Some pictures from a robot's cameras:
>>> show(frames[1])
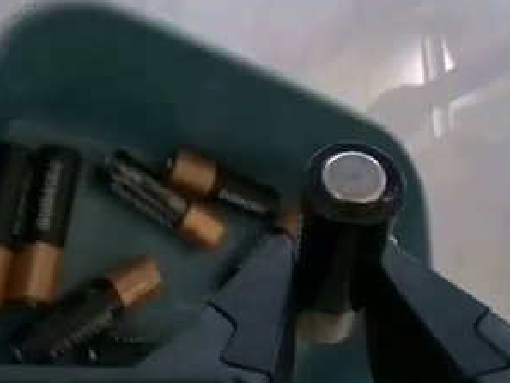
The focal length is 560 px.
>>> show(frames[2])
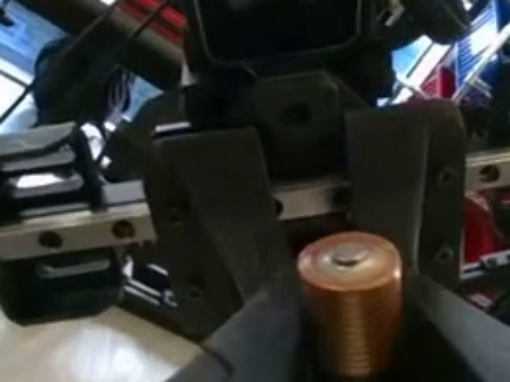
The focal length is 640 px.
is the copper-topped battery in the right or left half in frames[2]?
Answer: right
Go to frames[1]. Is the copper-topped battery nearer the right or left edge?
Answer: left
